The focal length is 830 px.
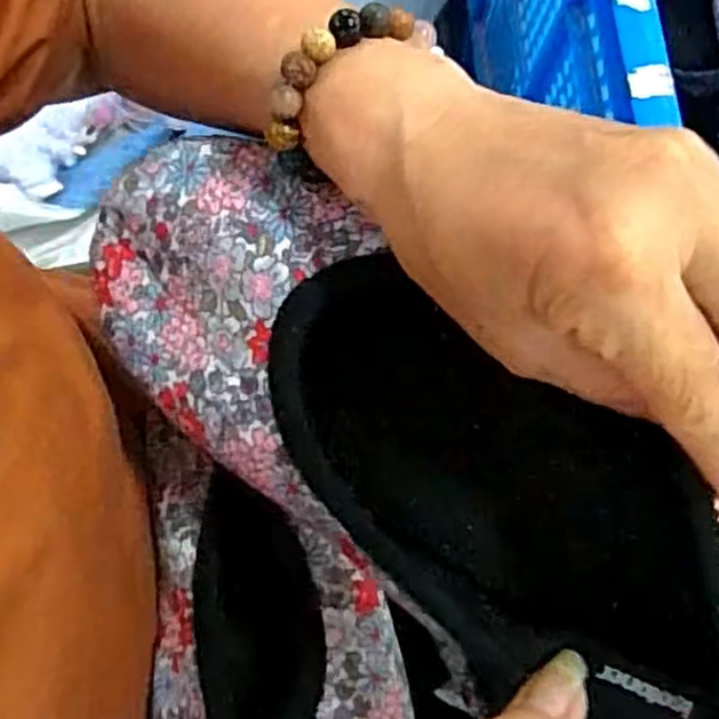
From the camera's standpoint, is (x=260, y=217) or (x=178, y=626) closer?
(x=260, y=217)

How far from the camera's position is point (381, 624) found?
306 millimetres

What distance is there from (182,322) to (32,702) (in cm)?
11.6

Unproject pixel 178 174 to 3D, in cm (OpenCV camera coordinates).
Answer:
(-5.8, -6.0, 26.6)

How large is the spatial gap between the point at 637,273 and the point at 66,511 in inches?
7.46

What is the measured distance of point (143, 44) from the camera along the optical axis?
288 mm

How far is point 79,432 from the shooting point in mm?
278

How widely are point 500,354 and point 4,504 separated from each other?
148 millimetres

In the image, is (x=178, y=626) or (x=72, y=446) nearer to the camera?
(x=72, y=446)

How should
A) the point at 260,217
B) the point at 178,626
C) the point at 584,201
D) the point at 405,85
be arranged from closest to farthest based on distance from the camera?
the point at 584,201, the point at 405,85, the point at 260,217, the point at 178,626

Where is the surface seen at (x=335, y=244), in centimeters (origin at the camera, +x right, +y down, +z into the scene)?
(-0.7, -3.5, 24.5)

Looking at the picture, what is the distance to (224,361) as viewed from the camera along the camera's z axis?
0.847 ft

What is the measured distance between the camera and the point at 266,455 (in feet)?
0.837

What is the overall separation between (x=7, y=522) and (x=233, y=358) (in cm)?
7.9

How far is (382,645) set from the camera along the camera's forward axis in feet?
0.990

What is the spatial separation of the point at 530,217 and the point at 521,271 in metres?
0.012

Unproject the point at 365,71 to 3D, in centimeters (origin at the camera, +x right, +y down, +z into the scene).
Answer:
(0.2, -7.9, 22.0)

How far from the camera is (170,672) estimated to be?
0.321m

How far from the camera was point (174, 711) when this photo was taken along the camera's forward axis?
316mm

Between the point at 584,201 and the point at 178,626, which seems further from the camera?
the point at 178,626

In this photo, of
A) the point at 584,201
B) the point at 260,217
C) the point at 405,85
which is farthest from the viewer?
the point at 260,217

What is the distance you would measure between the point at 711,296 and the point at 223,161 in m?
0.156

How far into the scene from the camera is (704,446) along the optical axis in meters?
0.186
